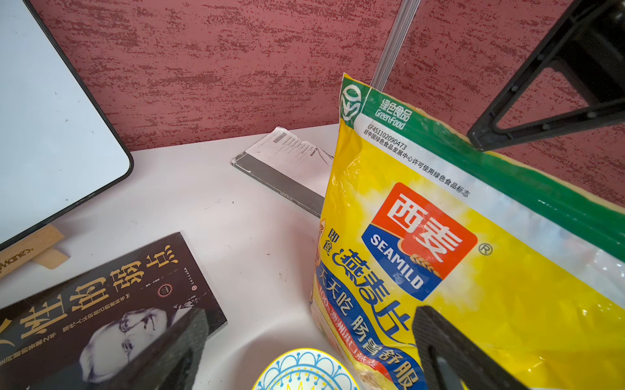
A string stretched from the point at x=111, y=155 to the point at x=177, y=122 would measure 17.8 cm.
Out of the point at x=229, y=27 and the oat bag located at x=473, y=270, the one further from the camera is the point at x=229, y=27.
Of the point at x=427, y=142 and the point at x=396, y=23, the one farther from the camera is the point at x=396, y=23.
